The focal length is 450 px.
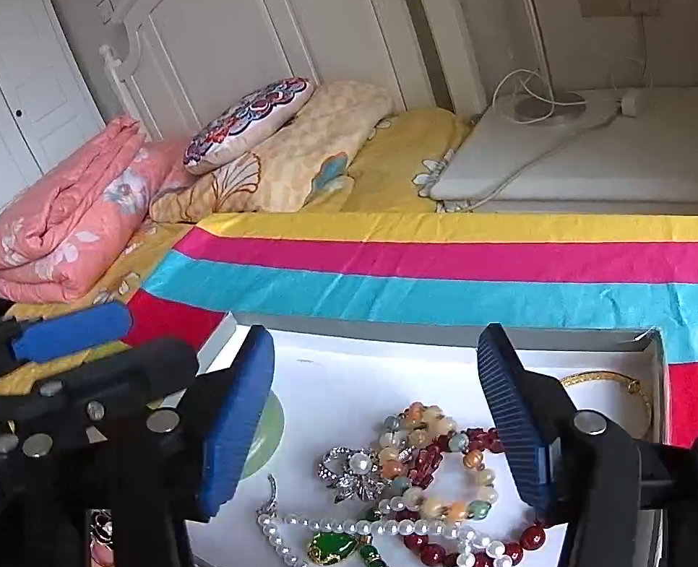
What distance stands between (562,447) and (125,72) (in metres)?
1.996

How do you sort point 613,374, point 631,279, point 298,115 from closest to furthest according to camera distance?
point 613,374 → point 631,279 → point 298,115

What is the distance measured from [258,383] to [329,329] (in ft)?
0.615

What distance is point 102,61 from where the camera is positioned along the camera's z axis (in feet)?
5.440

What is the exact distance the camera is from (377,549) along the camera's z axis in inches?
7.52

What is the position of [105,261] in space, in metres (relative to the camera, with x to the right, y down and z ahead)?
(-0.620, -0.040, 1.018)

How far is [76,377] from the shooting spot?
0.110 metres

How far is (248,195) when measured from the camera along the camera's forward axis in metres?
0.864

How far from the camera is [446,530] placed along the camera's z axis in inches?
6.78

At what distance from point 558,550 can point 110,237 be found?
114.2 centimetres

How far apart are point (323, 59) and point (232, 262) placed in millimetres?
825

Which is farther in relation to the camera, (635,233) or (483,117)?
(483,117)

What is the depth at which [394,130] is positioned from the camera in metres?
0.951

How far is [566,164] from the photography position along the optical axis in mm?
618

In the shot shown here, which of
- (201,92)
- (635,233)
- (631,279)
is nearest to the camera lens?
(631,279)

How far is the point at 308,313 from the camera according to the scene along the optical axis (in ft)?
1.160

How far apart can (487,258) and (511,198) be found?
14.02 inches

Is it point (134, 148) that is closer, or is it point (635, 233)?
point (635, 233)

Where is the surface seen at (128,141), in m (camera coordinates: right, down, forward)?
(-0.645, -0.392, 1.134)

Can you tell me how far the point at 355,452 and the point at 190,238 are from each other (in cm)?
37.5

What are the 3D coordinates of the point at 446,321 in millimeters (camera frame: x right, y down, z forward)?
(65, 26, 292)

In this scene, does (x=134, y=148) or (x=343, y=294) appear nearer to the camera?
(x=343, y=294)

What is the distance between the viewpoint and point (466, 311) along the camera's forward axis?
0.292m
